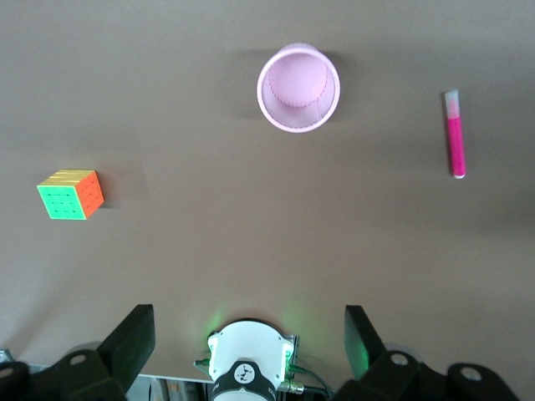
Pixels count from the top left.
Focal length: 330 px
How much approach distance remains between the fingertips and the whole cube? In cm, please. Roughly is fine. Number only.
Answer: 33
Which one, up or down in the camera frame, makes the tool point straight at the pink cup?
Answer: up
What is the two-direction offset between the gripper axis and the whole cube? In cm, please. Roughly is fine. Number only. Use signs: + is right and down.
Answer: (-29, -5)
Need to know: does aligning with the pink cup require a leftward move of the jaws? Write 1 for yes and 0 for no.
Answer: 0
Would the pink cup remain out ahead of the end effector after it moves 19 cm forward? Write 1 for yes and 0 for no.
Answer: 1
